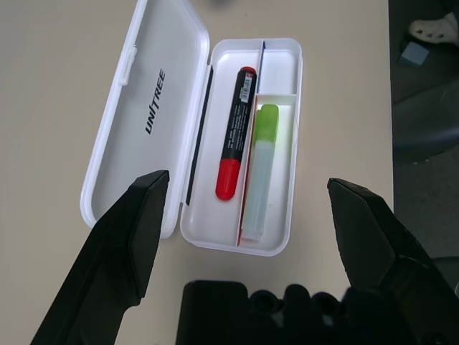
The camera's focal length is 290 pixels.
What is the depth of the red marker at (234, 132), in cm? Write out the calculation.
Actual span ≈ 1.7 cm
Opposite edges: (226, 131), (245, 135)
Span in pixels = √((245 − 226)² + (135 − 131)²) = 19 px
Distance = focal length × actual span / span in pixels = 290 × 1.7 / 19 = 25.9 cm
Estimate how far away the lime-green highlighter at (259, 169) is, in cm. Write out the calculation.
Actual span ≈ 11.2 cm
Opposite edges: (251, 239), (268, 104)
Span in pixels = √((268 − 251)² + (239 − 104)²) = 136 px
Distance = focal length × actual span / span in pixels = 290 × 11.2 / 136 = 23.9 cm
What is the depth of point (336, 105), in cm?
24.9
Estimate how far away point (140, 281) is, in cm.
8.8
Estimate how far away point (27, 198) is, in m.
0.279
